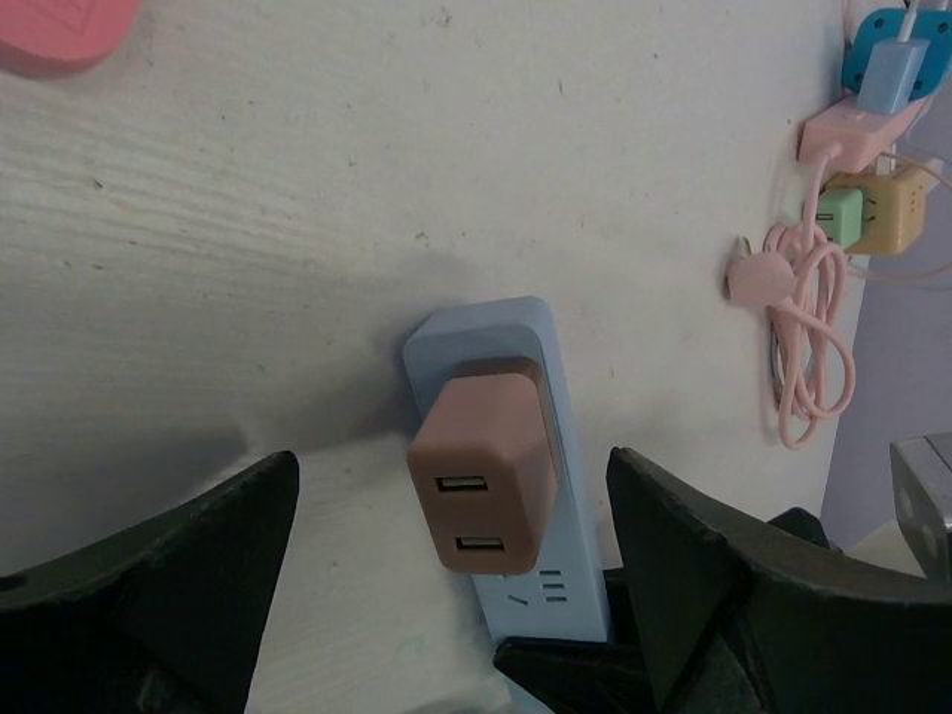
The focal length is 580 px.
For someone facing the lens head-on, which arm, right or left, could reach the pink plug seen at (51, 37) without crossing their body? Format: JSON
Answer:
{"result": "right"}
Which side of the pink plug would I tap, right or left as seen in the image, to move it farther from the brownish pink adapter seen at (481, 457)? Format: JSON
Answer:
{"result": "right"}
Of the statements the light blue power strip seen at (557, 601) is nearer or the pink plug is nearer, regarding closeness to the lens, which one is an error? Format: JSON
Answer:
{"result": "the light blue power strip is nearer"}
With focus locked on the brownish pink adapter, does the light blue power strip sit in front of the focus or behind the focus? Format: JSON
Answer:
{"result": "behind the focus"}
